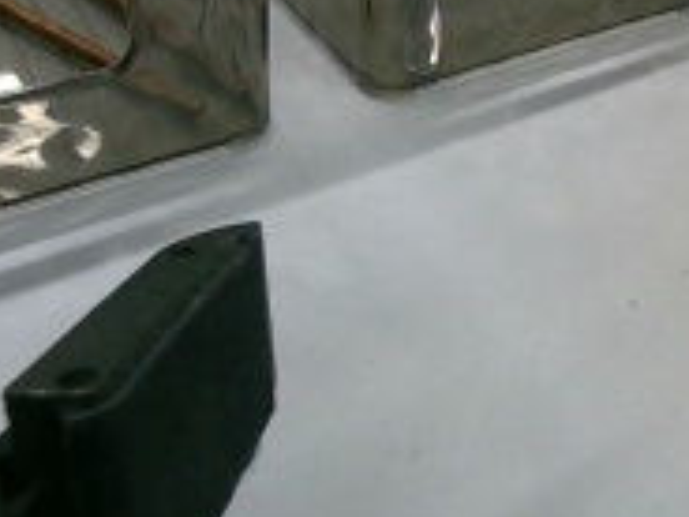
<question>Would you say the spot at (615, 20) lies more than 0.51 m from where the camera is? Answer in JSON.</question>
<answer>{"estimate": false}</answer>
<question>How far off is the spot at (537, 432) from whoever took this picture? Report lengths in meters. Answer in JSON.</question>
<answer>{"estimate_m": 0.166}</answer>
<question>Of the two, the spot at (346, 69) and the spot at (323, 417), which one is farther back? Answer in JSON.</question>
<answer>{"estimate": "spot at (346, 69)"}</answer>
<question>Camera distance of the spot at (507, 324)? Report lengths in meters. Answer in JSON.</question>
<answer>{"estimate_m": 0.185}</answer>
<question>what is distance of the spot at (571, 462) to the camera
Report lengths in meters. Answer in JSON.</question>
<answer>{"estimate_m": 0.162}</answer>
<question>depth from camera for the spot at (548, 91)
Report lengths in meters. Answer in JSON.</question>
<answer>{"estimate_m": 0.248}</answer>
